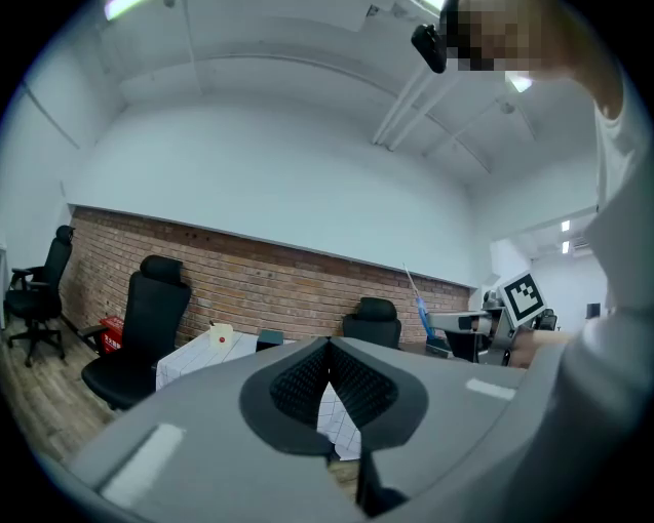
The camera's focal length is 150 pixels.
Along the viewing direction, how far away is the point at column 255, row 258? Round it.

About 106 cm.

Out of the point at column 386, row 283 and the point at column 317, row 226, which one is the farther away?

The point at column 386, row 283.

At what distance from the camera does the point at column 350, row 323 appear? Round it.

About 107 cm.

